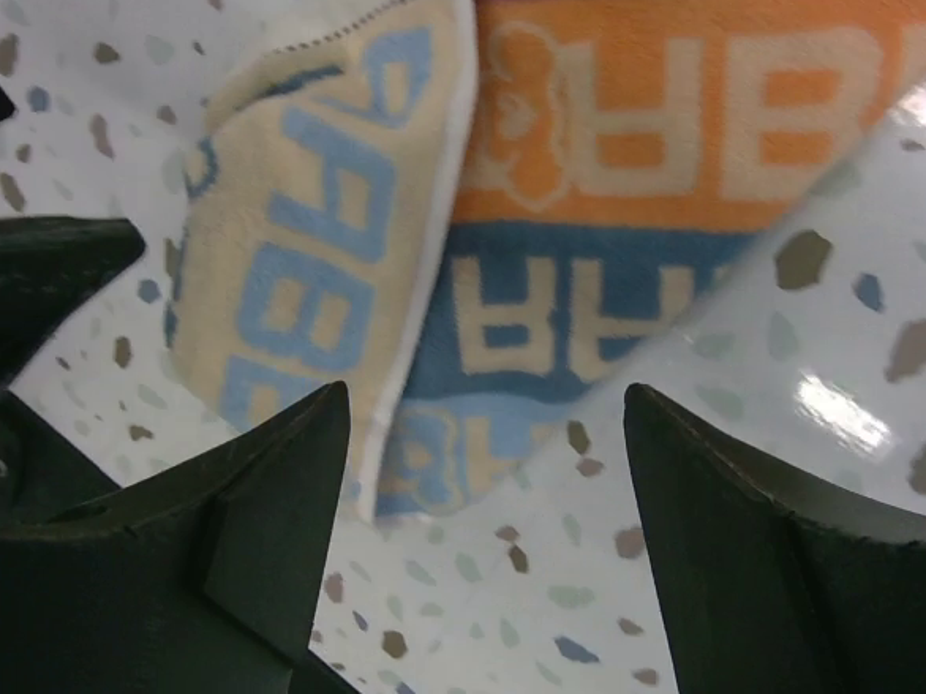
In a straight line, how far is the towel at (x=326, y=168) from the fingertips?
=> Roughly 8.4 centimetres
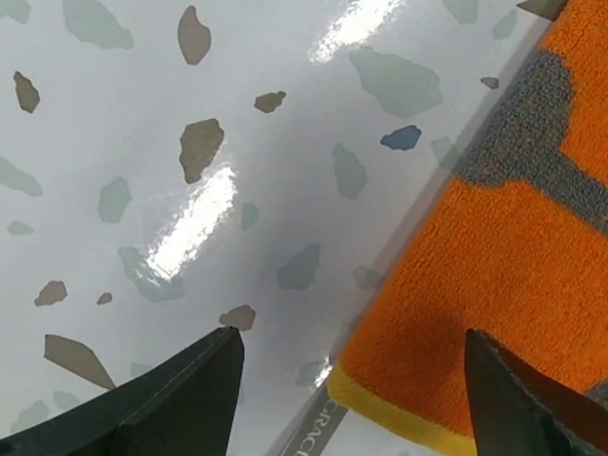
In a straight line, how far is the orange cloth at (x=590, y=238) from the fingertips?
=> Roughly 7.5 centimetres
